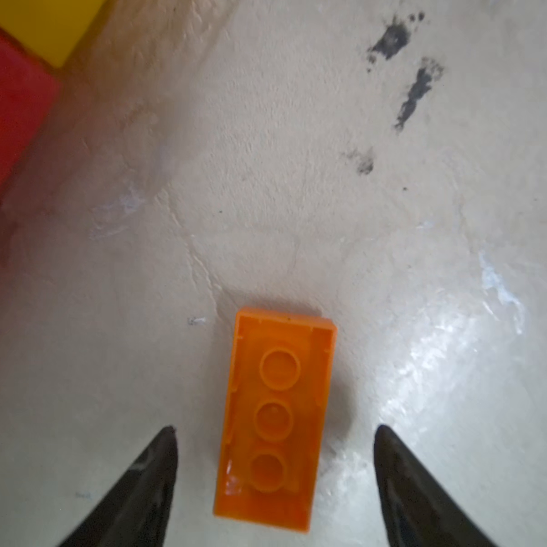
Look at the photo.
How far does the arm still need to advance before the fingertips are even with the orange brick near column 276, row 416?
0.7 centimetres along the approach axis.
